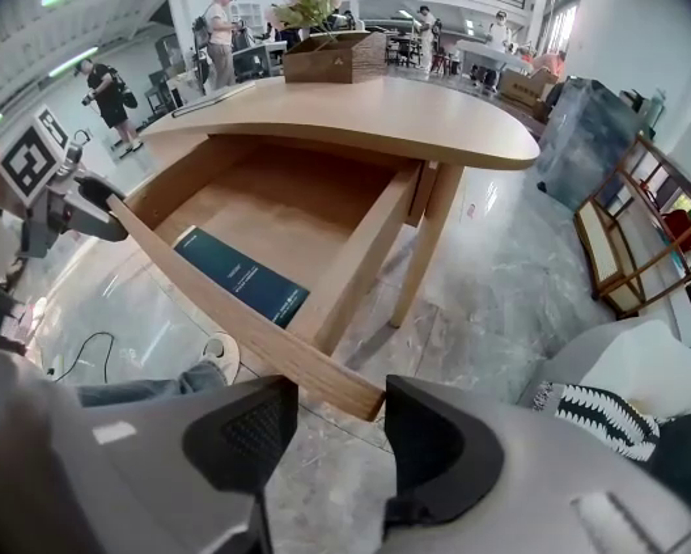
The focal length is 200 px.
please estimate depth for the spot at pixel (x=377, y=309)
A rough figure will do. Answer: approximately 53 cm
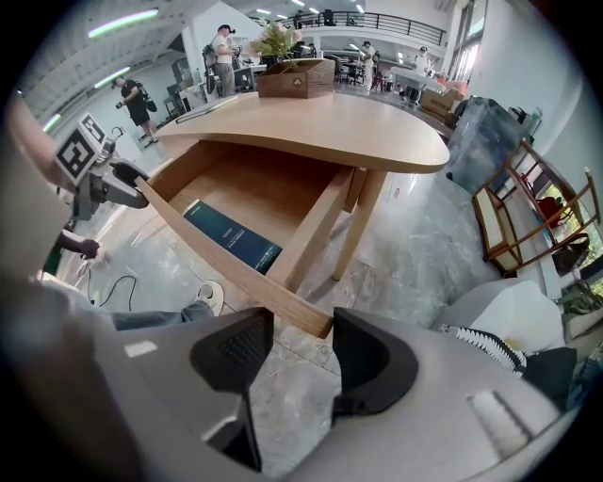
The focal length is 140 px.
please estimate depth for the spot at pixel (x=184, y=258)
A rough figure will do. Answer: approximately 54 cm
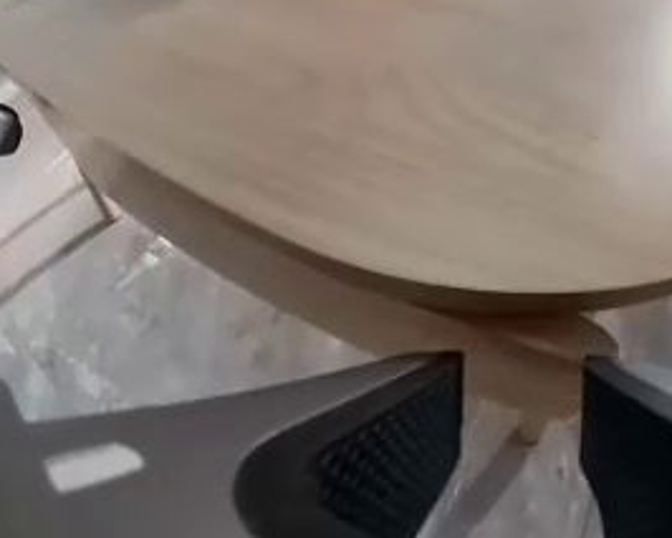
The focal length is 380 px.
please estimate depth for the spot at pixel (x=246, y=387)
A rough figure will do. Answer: approximately 58 cm
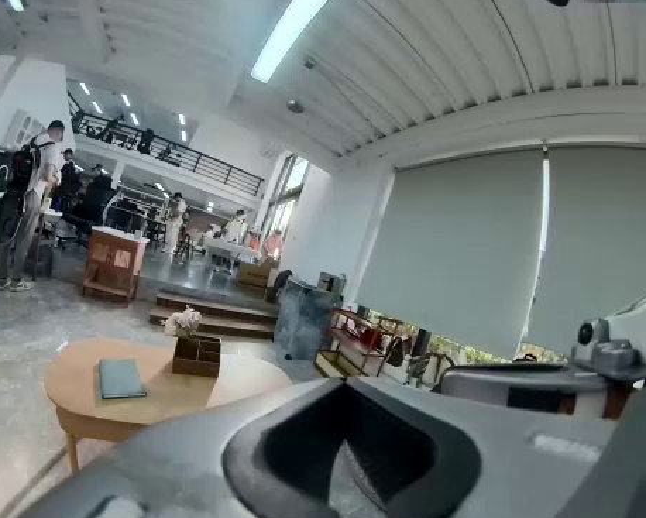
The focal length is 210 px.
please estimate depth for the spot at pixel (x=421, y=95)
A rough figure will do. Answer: approximately 163 cm
